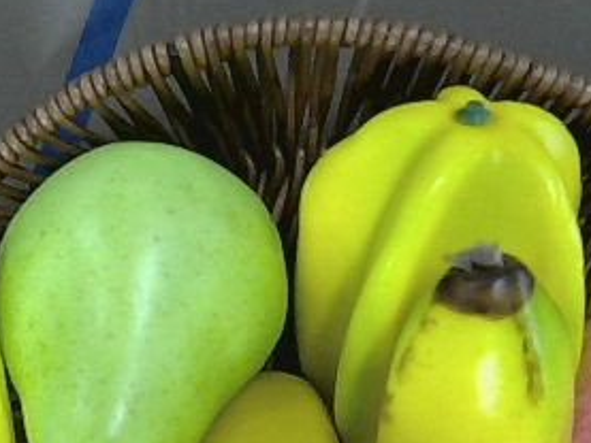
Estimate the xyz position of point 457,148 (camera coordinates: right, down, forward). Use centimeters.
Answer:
(3.2, -1.4, 20.6)

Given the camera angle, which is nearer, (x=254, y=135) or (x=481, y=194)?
(x=481, y=194)

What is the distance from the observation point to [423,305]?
0.19 m

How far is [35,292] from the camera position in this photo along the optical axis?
0.22 m

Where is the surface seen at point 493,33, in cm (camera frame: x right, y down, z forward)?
(5.1, -4.9, 27.1)

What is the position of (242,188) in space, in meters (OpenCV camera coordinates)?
(-0.013, -0.008, 0.237)

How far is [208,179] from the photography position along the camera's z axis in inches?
9.03

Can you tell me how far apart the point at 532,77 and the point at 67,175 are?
0.350 feet

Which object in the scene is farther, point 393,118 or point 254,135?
point 254,135

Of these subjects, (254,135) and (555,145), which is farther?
(254,135)

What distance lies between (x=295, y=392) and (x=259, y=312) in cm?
2.1

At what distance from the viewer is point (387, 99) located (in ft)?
0.81

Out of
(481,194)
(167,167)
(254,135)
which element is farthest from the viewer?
(254,135)

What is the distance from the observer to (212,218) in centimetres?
22.3

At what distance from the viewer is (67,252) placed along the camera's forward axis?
0.22 metres

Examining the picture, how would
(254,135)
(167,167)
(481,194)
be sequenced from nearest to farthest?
(481,194) < (167,167) < (254,135)

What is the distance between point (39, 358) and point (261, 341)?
52 millimetres

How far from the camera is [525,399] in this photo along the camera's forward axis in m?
0.18

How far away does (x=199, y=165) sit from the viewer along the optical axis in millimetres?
232

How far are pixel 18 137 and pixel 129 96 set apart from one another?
2.8 cm

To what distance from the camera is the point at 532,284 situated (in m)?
0.18

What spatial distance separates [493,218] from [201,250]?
62mm
